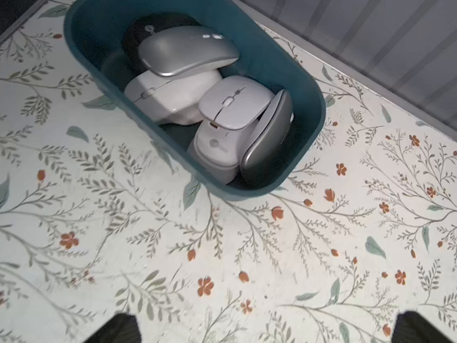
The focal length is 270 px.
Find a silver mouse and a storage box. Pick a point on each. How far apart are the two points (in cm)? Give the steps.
Silver mouse: pixel (187, 50), depth: about 28.1 cm
Storage box: pixel (301, 94), depth: about 31.8 cm
Gap in the image plane: about 12.7 cm
Depth gap = 31.8 - 28.1 = 3.7 cm
Distance = sqrt(gap in the image plane^2 + depth gap^2) = sqrt(12.7^2 + 3.7^2) = 13.2 cm
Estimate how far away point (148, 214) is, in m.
0.272
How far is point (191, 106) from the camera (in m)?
0.299
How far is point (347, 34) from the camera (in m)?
0.408
